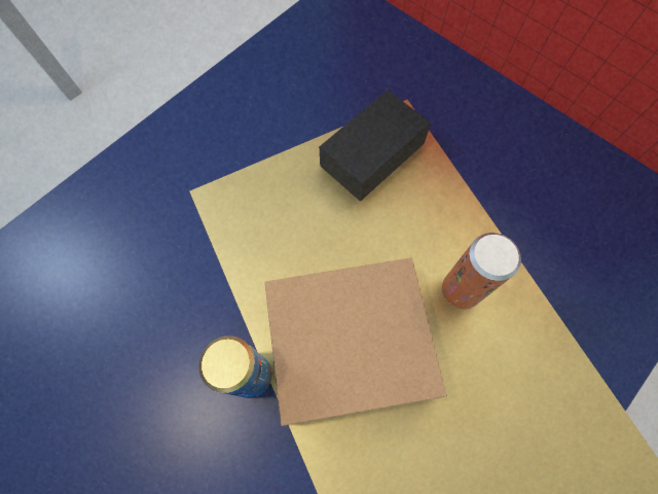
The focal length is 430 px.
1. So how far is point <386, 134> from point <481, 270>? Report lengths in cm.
25.2 cm
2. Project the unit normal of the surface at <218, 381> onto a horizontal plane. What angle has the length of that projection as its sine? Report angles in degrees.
2 degrees
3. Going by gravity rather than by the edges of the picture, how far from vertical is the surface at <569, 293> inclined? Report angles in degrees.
90 degrees
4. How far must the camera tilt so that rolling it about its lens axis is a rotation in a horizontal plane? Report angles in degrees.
21 degrees
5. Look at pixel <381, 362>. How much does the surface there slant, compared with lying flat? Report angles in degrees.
0 degrees
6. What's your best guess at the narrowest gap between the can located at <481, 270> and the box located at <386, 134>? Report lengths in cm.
15.8 cm
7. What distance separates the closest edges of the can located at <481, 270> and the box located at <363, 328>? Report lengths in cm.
4.2 cm
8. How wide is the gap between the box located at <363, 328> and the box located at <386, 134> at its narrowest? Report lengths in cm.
11.5 cm
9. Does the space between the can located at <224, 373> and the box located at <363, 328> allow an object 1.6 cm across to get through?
No
